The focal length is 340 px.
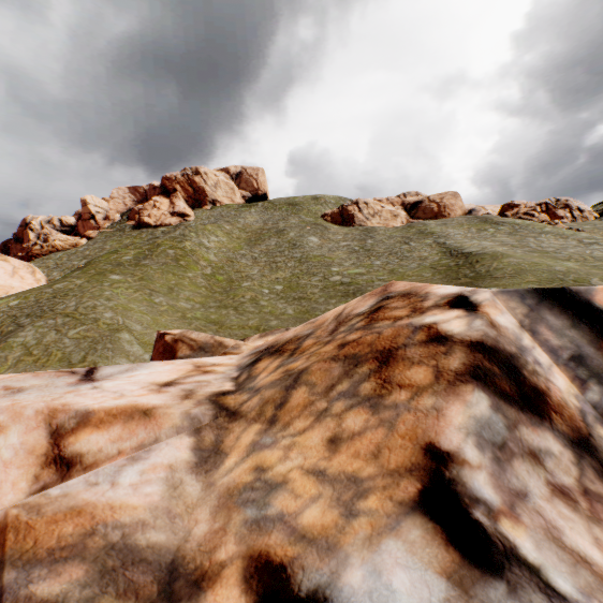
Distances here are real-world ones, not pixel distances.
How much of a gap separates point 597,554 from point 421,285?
3123 mm

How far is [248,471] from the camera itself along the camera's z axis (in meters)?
2.77

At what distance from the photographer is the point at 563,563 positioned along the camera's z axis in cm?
177

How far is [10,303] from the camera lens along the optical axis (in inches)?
986

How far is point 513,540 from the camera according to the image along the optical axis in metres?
1.80

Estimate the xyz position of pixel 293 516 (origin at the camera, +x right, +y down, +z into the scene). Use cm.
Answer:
(-5, 137, 225)

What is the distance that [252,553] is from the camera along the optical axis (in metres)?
2.13

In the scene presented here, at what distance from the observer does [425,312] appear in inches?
147

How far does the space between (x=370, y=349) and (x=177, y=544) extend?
7.23ft

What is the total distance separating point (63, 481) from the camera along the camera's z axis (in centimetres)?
315

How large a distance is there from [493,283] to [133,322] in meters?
24.0

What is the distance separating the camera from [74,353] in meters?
17.6

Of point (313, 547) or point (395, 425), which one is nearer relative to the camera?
point (313, 547)

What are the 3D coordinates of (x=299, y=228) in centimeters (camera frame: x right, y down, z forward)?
(-32, -1279, 5867)

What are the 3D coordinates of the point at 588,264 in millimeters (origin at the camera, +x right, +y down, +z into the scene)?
(21620, -2860, 26219)

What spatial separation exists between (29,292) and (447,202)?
58361 mm

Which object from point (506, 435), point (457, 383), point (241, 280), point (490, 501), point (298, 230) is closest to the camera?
point (490, 501)

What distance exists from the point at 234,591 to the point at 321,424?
4.06 ft

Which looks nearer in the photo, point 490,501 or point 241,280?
point 490,501

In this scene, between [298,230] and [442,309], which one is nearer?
[442,309]

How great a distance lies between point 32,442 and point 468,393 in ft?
12.9

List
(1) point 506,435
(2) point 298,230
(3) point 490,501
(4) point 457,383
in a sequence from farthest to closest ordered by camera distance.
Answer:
(2) point 298,230, (4) point 457,383, (1) point 506,435, (3) point 490,501

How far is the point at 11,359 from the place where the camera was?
16861 millimetres
